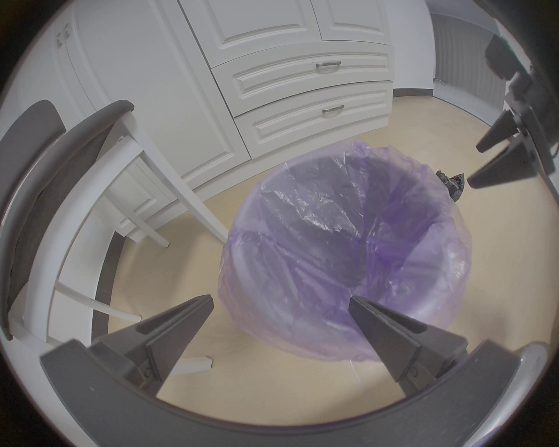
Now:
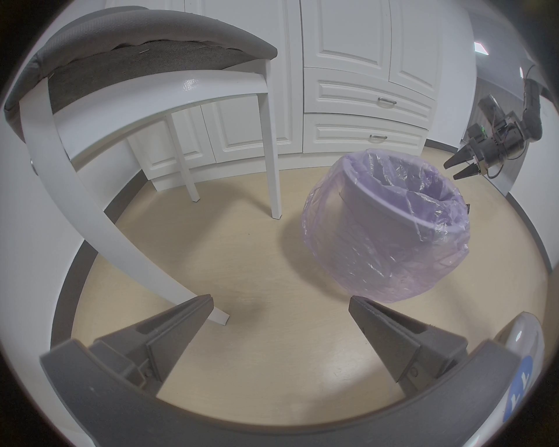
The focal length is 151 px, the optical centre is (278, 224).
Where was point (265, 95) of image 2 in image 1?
[143, 153]
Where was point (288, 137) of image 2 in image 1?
[229, 149]
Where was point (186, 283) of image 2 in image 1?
hidden
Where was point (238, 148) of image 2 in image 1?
[184, 180]
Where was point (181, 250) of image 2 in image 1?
[165, 303]
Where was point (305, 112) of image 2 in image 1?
[234, 116]
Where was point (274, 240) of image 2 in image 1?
hidden
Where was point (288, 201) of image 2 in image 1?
hidden
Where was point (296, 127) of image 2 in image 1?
[232, 136]
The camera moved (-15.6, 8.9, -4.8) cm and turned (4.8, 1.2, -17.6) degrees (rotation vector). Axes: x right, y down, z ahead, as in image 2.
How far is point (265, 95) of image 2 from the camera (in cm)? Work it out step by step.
In image 1: (143, 153)
Lens distortion: too large to triangulate
Depth ≈ 23.9 cm
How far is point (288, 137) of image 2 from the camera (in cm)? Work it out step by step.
In image 1: (229, 149)
Lens distortion: too large to triangulate
Depth ≈ 59.8 cm
